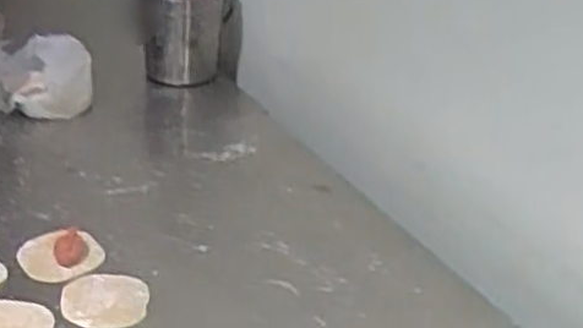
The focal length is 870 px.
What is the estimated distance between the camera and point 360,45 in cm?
93.5

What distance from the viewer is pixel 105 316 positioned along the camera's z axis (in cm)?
79.0

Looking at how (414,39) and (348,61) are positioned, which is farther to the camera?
(348,61)

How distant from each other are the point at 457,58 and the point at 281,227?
250mm

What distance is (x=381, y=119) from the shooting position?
1096 millimetres

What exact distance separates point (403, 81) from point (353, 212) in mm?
154

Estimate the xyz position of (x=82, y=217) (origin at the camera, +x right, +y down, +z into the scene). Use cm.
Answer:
(-23.0, 5.8, 93.8)

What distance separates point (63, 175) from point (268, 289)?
1.113 ft

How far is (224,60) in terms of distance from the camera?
1.273m

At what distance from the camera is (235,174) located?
1.041 meters

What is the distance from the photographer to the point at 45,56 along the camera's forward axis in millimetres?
1136

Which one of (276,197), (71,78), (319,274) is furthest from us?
(71,78)

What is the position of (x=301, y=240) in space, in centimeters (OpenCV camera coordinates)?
(1.1, 8.0, 90.9)

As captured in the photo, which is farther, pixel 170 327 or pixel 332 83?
pixel 332 83

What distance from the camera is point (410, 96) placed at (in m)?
1.000

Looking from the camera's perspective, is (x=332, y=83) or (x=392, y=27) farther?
(x=332, y=83)

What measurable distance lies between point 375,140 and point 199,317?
16.84 inches

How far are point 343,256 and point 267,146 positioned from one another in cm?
24.8

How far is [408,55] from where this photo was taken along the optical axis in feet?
2.966

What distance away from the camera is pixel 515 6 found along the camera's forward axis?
2.466 ft

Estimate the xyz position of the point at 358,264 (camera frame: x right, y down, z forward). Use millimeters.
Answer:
(67, 102, 875)

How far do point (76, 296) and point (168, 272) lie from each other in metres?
0.102

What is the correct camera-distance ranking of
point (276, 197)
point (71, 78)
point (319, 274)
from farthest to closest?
point (71, 78)
point (276, 197)
point (319, 274)
